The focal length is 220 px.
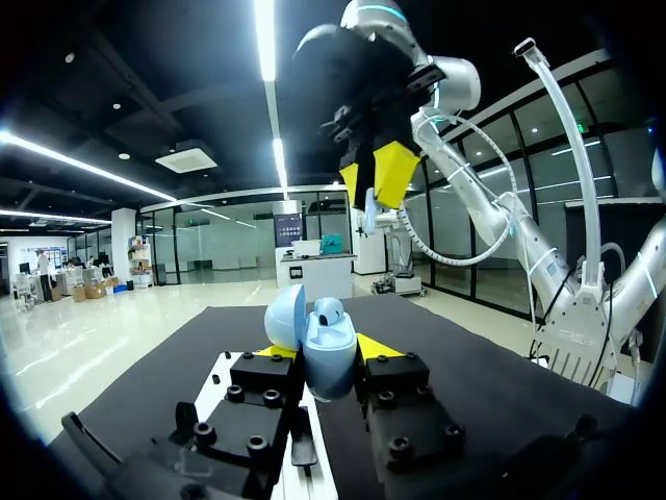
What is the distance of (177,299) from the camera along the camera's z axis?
3.104 m

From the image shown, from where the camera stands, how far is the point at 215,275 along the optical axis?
457.7 centimetres

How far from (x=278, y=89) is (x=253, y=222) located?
11.032ft

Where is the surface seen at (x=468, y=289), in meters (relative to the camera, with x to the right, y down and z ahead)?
(1.880, 0.498, 2.691)

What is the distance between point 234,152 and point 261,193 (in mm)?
1580

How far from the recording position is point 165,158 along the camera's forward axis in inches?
101.85

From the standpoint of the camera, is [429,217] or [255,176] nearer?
[429,217]

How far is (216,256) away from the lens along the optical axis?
4.712m

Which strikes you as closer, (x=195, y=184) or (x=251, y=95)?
(x=251, y=95)

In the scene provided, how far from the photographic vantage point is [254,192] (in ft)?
16.017

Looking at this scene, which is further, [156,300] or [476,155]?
[156,300]

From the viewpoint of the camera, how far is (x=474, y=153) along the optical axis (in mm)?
2463

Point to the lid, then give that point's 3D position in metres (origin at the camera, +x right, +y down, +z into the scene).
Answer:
[285,316], at (-0.023, 0.028, 0.094)

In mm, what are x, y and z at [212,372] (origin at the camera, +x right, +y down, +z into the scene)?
(-199, 190, 274)

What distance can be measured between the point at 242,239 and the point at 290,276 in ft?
9.690

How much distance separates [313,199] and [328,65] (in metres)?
3.290

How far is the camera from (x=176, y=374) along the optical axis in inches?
9.76

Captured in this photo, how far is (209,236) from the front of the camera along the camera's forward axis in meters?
4.722
